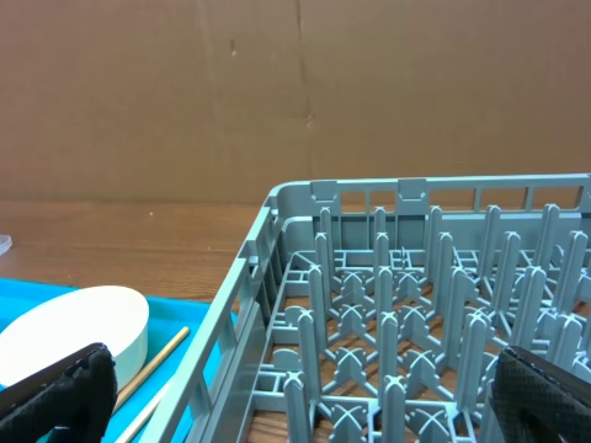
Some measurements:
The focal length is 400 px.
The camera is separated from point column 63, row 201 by 77.2 cm.
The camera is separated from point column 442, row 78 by 51.9 cm.
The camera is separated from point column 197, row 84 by 60.4 cm.
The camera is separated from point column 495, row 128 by 52.9 cm.
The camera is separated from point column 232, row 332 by 27.1 cm.
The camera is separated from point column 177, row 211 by 67.7 cm.
